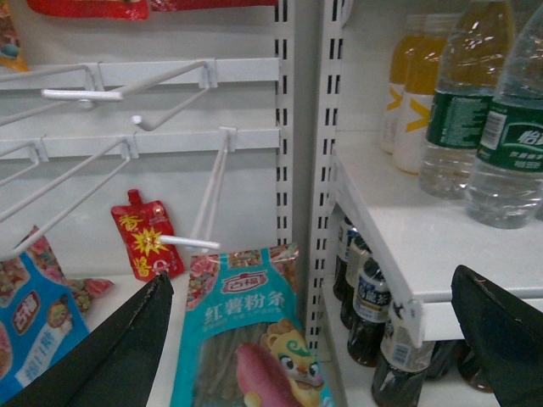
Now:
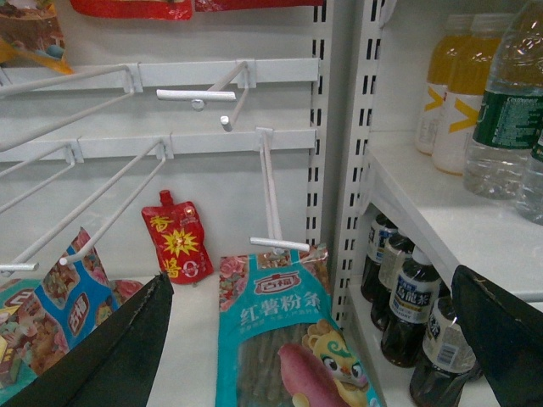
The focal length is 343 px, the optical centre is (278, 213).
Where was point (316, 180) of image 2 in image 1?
[284, 179]
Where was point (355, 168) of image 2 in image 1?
[324, 167]
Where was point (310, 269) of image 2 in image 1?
[278, 268]
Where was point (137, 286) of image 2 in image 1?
[107, 284]
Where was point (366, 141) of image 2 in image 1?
[333, 140]
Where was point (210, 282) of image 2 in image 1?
[181, 281]
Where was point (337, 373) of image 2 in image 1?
[292, 372]
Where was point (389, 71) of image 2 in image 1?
[353, 71]
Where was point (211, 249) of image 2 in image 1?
[182, 248]
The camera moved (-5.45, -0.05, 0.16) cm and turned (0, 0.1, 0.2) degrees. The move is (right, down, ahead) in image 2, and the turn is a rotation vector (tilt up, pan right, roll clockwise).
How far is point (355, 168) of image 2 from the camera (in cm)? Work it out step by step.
In image 1: (324, 167)
Lens distortion: small
Without the rotation = (324, 167) rotated by (0, -0.1, -0.2) degrees = (323, 167)
Disparity in x = 323 - 355 = -32 px
Pixels from centre = 323 - 278 = 45 px
Depth = (focal length * move right - pixels from centre * move ahead) / disparity = (343 * (-5.45) - 45 * 0.16) / (-32) = (-1869.35 - 7.2) / (-32) = -1876.55 / (-32) = 58.6 cm
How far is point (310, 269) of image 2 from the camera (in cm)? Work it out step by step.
In image 1: (278, 268)
Lens distortion: small
Without the rotation = (278, 268) rotated by (0, -0.1, -0.2) degrees = (278, 268)
Disparity in x = 278 - 310 = -32 px
Pixels from centre = 278 - 278 = 0 px
Depth = (focal length * move right - pixels from centre * move ahead) / disparity = (343 * (-5.45) - 0 * 0.16) / (-32) = (-1869.35 - 0) / (-32) = -1869.35 / (-32) = 58.4 cm
